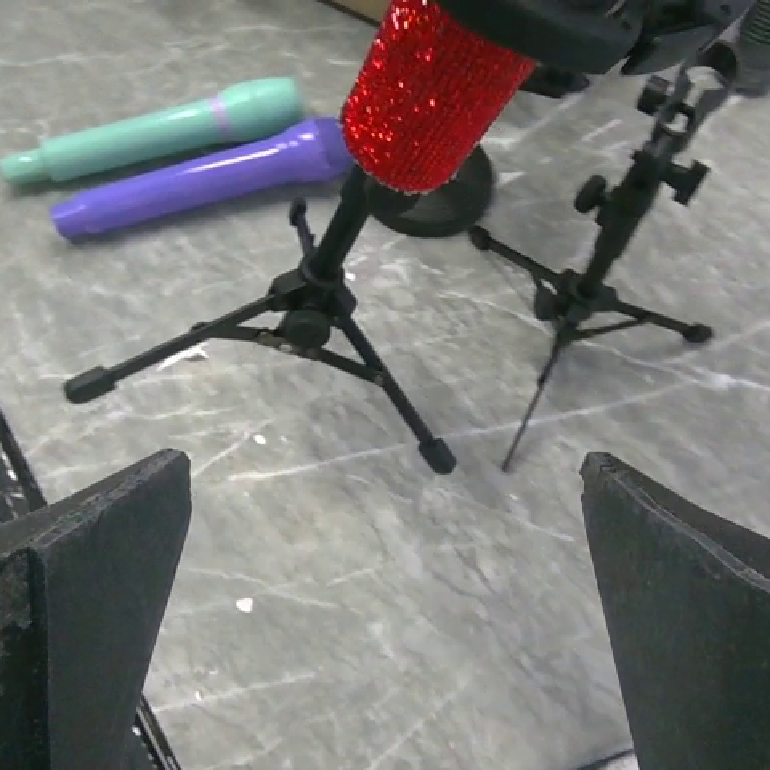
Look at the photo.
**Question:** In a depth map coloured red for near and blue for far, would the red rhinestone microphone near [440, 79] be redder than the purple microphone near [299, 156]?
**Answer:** Yes

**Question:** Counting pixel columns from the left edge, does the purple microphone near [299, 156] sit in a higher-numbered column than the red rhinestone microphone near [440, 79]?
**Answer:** No

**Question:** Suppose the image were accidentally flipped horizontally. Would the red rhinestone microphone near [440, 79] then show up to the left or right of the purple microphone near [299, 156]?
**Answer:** Left

